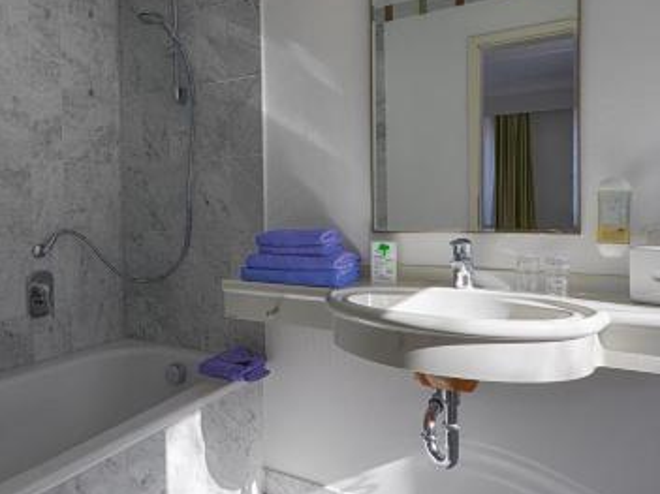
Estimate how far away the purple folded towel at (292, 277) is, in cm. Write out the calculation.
Edge pixels: (240, 277), (358, 278)
Actual span ≈ 36.1 cm
Apparent span = √((358 − 240)² + (278 − 277)²) = 118 px
Focal length ≈ 520 px
Depth = focal length × actual span ÷ apparent span = 520 × 36.1 ÷ 118 = 159.1 cm
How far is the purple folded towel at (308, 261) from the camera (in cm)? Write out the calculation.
Edge pixels: (244, 262), (358, 260)
Actual span ≈ 35.0 cm
Apparent span = √((358 − 244)² + (262 − 260)²) = 114 px
Depth = focal length × actual span ÷ apparent span = 520 × 35.0 ÷ 114 = 159.6 cm
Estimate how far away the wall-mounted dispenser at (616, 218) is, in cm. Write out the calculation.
Edge pixels: (615, 178), (612, 257)
Actual span ≈ 20.8 cm
Apparent span = √((615 − 612)² + (257 − 178)²) = 79 px
Depth = focal length × actual span ÷ apparent span = 520 × 20.8 ÷ 79 = 136.9 cm
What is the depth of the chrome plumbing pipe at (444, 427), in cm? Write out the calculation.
Edge pixels: (441, 389), (440, 466)
Actual span ≈ 19.5 cm
Apparent span = √((441 − 440)² + (466 − 389)²) = 77 px
Depth = focal length × actual span ÷ apparent span = 520 × 19.5 ÷ 77 = 131.7 cm
